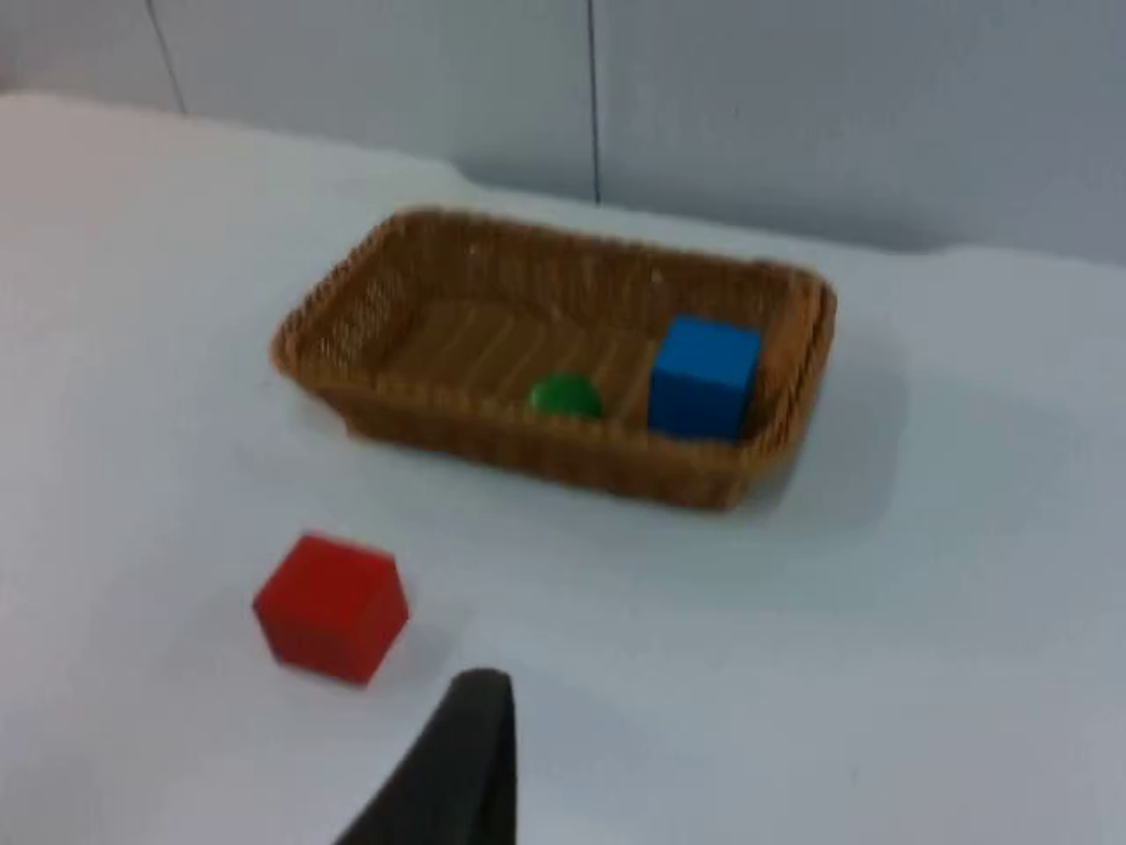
Would someone be mistaken to describe the basket located at <526, 439> as bigger than the red cube located at <331, 604>? no
Held up at the same distance, which would hide a smaller area of the wall behind it, the red cube located at <331, 604> or the basket located at <526, 439>? the red cube
If this picture were projected onto a translucent screen, which side would the red cube located at <331, 604> be on for someone watching from behind it: right or left? right
